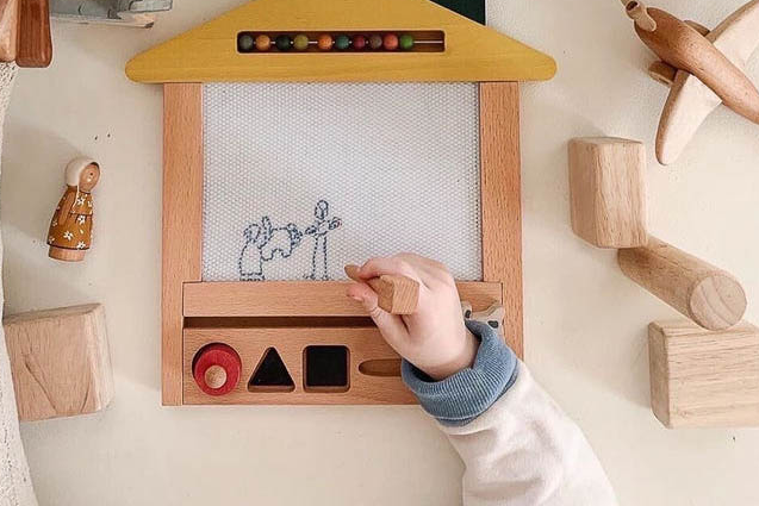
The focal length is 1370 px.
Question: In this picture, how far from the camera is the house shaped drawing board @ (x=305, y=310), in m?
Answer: 0.941 m or so.

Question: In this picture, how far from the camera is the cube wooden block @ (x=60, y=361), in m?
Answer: 0.937 m or so.

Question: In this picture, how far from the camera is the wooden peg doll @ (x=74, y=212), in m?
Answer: 0.935 m or so.

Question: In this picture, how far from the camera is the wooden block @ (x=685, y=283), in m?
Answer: 0.834 m or so.

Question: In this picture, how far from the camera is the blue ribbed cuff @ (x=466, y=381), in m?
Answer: 0.898 m or so.

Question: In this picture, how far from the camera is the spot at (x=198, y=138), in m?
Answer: 0.947 m or so.

